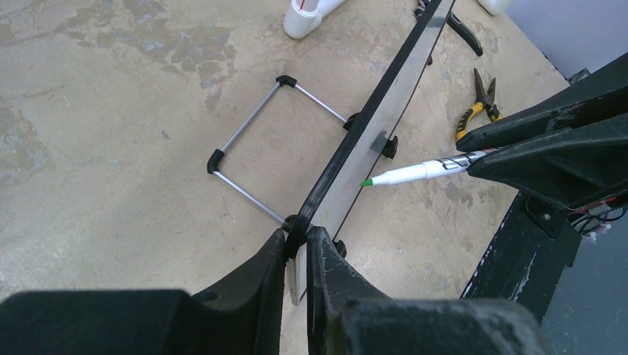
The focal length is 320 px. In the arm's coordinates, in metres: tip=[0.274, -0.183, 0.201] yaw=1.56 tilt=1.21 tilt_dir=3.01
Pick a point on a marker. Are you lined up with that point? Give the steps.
Marker: at (450, 166)
Going straight down, the gripper lands at: (301, 232)
Offset right in the picture ≈ 0.078 m
Offset up in the picture ≈ 0.037 m
Picture right, in the arm's axes = (cos(yaw), sin(yaw)) = (cos(1.56), sin(1.56)) = (0.011, 1.000)
Picture up, in the arm's axes = (-sin(yaw), cos(yaw)) = (-1.000, 0.011)
Move = offset right * picture right + offset up * picture up = 0.078 * (0.011, 1.000) + 0.037 * (-1.000, 0.011) = (-0.036, 0.078) m
Goal = tip + move = (0.274, -0.183) + (-0.036, 0.078) = (0.238, -0.105) m
Length of the move = sqrt((-0.036)^2 + 0.078^2) = 0.086 m
Lined up (within 0.02 m)? 0.086 >= 0.02, so no
